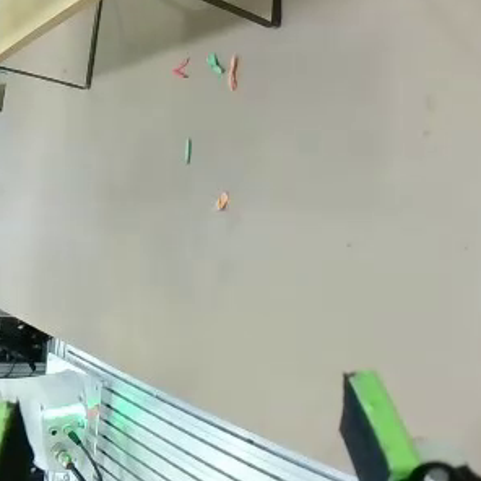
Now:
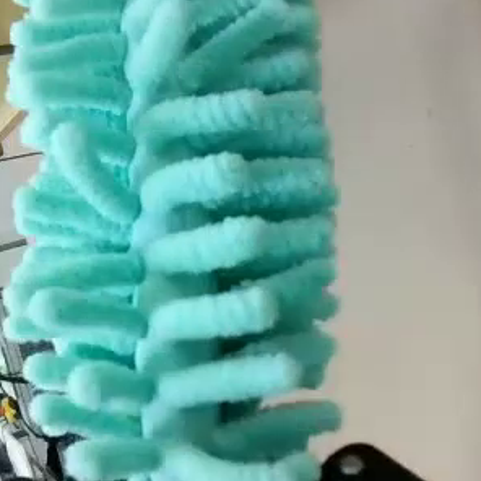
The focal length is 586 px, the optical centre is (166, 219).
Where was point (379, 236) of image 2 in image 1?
[286, 189]
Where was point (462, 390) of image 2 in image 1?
[315, 324]
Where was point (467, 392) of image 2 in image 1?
[318, 326]
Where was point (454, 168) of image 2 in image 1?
[354, 144]
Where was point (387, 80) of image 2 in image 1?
[328, 74]
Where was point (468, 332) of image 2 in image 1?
[332, 274]
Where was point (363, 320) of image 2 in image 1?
[254, 258]
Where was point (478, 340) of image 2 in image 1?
[337, 281]
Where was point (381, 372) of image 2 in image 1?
[255, 304]
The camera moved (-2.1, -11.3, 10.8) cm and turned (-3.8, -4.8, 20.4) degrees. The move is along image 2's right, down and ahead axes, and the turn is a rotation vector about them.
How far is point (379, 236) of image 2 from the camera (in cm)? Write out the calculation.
In image 1: (286, 189)
Lens distortion: too large to triangulate
Estimated depth: about 38.5 cm
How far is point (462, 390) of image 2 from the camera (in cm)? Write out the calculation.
In image 1: (315, 324)
Lens distortion: too large to triangulate
Estimated depth: about 34.6 cm
